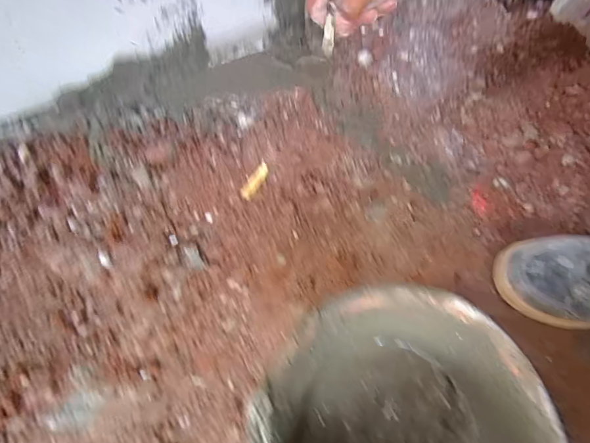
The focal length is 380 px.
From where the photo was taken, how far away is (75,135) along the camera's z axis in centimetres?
59.0

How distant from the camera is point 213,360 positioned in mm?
486

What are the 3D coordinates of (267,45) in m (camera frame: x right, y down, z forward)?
(-0.042, -0.268, 0.583)

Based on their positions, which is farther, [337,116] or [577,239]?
[337,116]

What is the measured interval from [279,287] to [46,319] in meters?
0.307

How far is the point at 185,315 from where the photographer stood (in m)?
0.505

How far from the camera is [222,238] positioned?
0.538 meters

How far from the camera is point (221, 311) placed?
0.502 m

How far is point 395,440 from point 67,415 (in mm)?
374

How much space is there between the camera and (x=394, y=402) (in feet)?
1.275

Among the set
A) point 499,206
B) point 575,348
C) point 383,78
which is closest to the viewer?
point 575,348

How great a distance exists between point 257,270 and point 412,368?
0.227m

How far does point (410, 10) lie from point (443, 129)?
0.687 ft

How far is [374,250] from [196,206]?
0.267 m

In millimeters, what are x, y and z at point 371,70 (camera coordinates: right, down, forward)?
(119, -235, 596)

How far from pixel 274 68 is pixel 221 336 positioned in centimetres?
32.9

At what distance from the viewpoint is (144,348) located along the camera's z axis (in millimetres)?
491

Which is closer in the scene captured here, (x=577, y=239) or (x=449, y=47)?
(x=577, y=239)

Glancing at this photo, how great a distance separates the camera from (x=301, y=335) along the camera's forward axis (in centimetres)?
34.3

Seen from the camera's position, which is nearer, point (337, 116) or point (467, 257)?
point (467, 257)

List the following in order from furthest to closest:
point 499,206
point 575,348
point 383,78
point 383,78 → point 499,206 → point 575,348

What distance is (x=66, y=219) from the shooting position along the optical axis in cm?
55.6

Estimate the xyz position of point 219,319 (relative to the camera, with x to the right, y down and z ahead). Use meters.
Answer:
(-0.099, 0.127, 0.499)
